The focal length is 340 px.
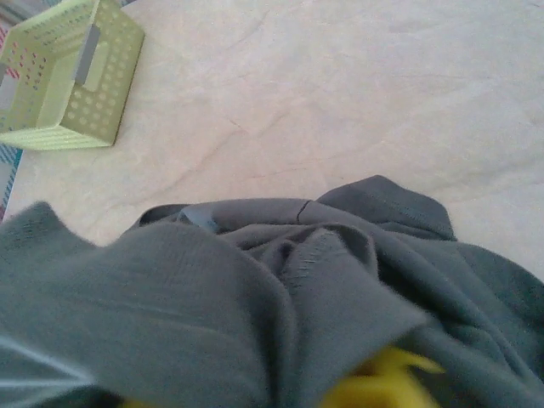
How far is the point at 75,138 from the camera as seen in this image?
0.47 meters

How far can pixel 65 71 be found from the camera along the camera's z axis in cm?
61.8

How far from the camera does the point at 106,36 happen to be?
1.488 ft

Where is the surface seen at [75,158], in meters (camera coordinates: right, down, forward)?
(-0.310, -0.075, 0.532)

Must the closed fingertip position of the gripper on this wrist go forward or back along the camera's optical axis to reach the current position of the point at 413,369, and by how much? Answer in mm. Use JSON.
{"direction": "back", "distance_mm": 31}

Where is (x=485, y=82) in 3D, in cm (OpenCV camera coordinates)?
(16.5, -9.3, 25.1)

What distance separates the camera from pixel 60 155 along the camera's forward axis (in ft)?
1.83

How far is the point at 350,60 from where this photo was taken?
316 mm

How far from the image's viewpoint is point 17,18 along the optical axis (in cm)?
67.4

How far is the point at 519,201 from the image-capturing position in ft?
0.73

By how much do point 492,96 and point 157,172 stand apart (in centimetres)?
35.5

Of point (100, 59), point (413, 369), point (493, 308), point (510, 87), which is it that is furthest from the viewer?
point (100, 59)

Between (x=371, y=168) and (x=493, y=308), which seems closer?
(x=493, y=308)

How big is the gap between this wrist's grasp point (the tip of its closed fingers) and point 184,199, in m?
0.31

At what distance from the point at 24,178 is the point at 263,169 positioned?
520mm

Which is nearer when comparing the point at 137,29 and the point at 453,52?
the point at 453,52

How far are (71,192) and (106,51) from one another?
0.710 feet

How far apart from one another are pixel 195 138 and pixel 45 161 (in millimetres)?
353

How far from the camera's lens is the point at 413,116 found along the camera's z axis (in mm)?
272

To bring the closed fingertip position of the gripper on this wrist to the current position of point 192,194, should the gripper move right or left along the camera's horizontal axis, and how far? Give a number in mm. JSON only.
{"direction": "left", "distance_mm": 87}

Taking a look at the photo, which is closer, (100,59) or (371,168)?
(371,168)

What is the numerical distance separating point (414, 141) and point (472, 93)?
5.3 cm

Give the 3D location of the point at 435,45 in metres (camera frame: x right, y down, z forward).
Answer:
(0.140, -0.134, 0.277)

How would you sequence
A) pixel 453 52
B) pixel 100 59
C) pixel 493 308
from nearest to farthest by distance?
pixel 493 308, pixel 453 52, pixel 100 59

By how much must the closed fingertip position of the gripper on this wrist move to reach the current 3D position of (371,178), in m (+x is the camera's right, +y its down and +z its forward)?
(0.085, -0.058, 0.184)

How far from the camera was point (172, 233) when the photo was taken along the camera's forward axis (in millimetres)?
81

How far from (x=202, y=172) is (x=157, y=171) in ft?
0.25
